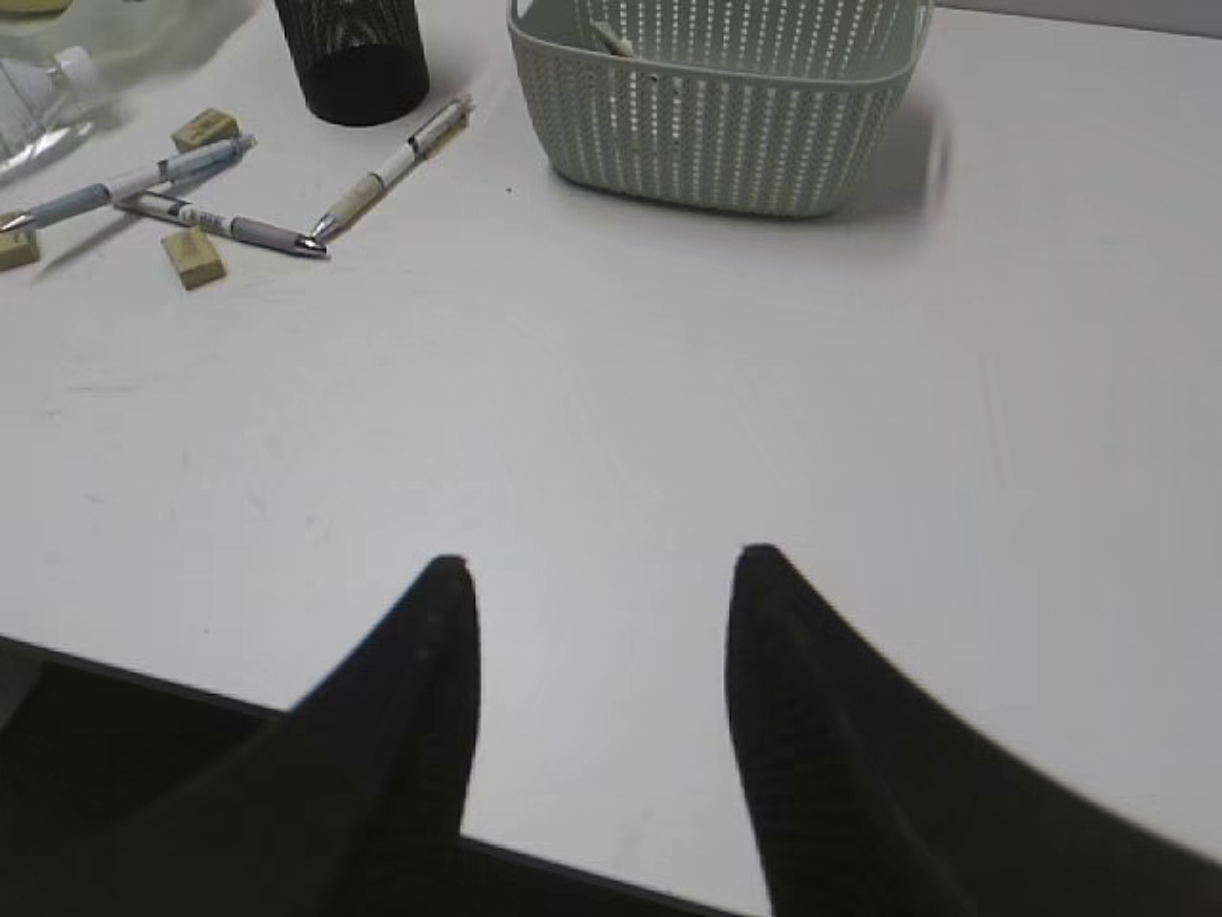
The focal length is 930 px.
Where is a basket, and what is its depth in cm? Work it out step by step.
Location: (716, 115)
Endpoints: (529, 109), (894, 109)
Size in pixels = 894 - 529 = 365 px
Real size ≈ 18.4 cm
Depth = focal length · real size / size in pixels = 930 · 18.4 / 365 = 46.9 cm
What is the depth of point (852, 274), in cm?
47.9
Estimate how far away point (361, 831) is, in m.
0.066
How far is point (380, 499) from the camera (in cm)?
40.1
